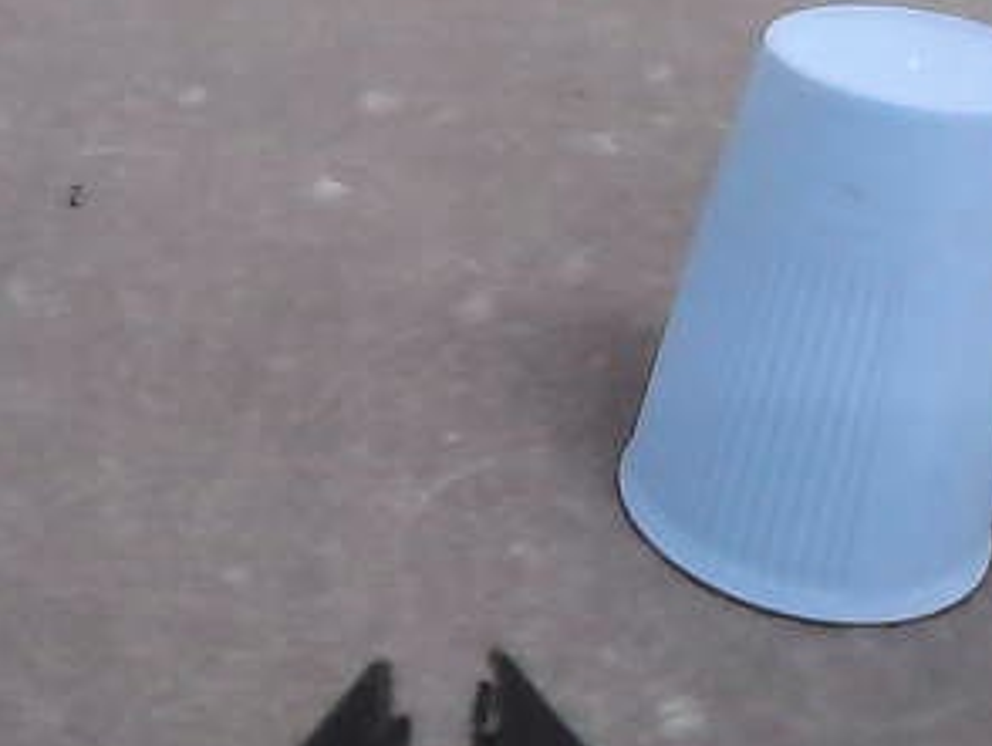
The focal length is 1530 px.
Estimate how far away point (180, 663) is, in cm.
29.9
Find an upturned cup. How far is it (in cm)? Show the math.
Location: (851, 322)
Edge pixels: (787, 614), (894, 9)
Size in pixels = sqrt((894 - 787)^2 + (614 - 9)^2) = 614 px
Actual size ≈ 12.8 cm
Distance from the camera = focal length * actual size / size in pixels = 1530 * 12.8 / 614 = 31.9 cm
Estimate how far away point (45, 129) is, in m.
0.506
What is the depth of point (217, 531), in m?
0.334
